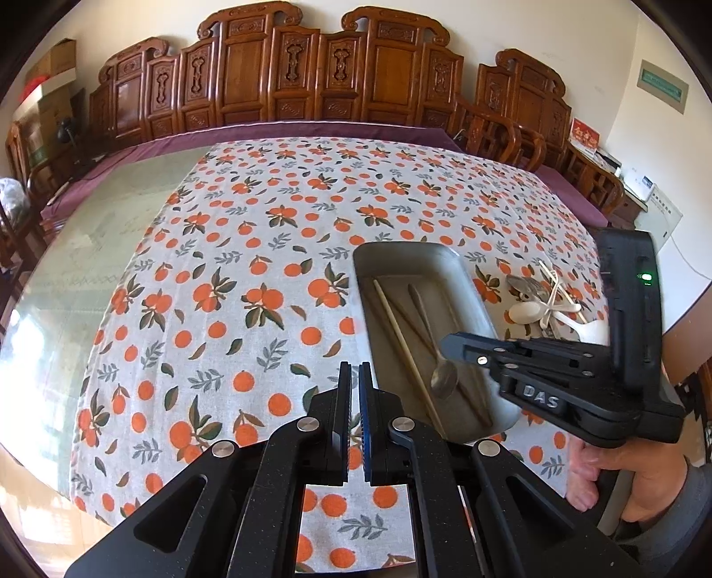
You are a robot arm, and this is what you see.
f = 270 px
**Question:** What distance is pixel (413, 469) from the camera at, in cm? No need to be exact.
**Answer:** 6

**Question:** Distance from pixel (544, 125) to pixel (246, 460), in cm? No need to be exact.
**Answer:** 186

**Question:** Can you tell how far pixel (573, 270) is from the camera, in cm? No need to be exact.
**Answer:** 40

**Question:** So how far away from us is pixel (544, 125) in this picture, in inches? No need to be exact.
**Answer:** 42

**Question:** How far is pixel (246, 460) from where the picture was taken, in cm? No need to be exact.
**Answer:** 7

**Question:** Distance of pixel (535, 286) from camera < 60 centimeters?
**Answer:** yes

